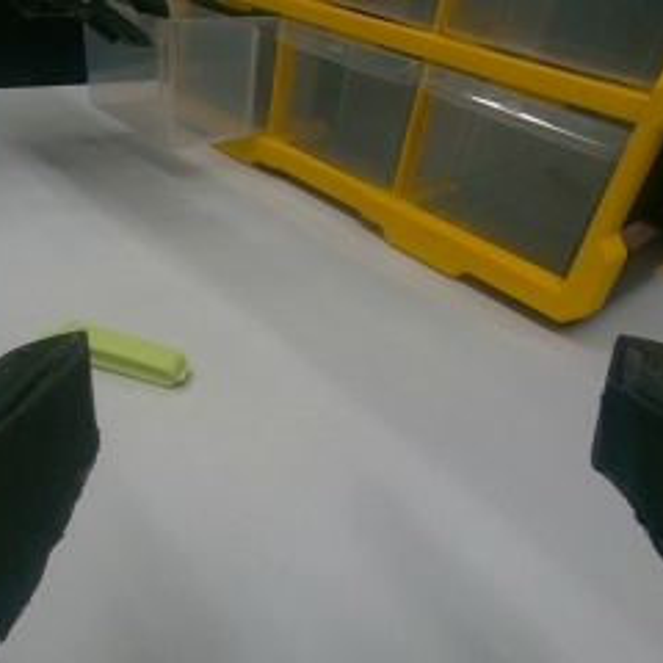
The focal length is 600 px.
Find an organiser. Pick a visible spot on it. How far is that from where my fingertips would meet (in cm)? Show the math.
Where the fingertips would meet: pixel (331, 365), depth ~ 11.2 cm
Organiser: pixel (346, 87), depth ~ 38.0 cm
Forward = object depth - fingertip depth = 38.0 - 11.2 = 26.8 cm
Right of the fingertips ~ 3.1 cm
Down from the fingertips ~ -16.1 cm
Total distance = sqrt(forward**2 + right**2 + down**2) = sqrt(26.8**2 + 3.1**2 + (-16.1)**2) = 31.4 cm
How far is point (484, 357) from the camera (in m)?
0.290
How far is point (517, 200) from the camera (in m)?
0.320
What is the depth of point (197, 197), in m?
0.402
